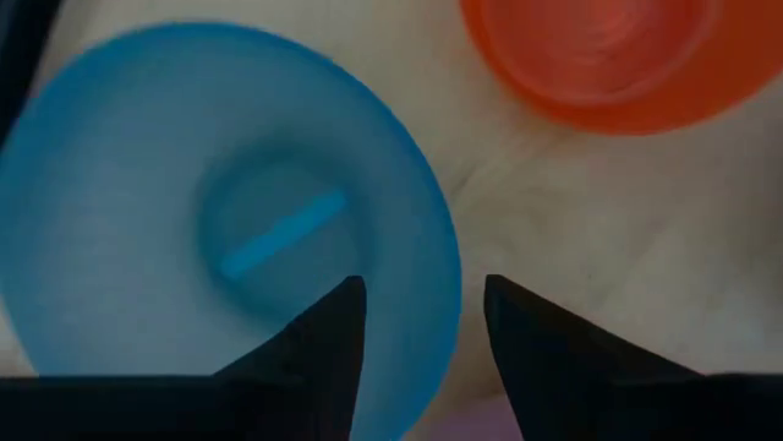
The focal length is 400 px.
Find the left/right offset of the orange bowl seen at (627,66) relative to the tips of the gripper. [mm] Roughly is fine.
right by 87

How far forward along the approach axis does the light blue bowl seen at (218,183) sit relative to the gripper's fingertips in mm? Roughly is fine. Digits only.
95

How far in front of the tool tip does the orange bowl seen at (627,66) sit along the gripper's axis, ignoring sideways offset in mm? Roughly is fine. Digits only.
80

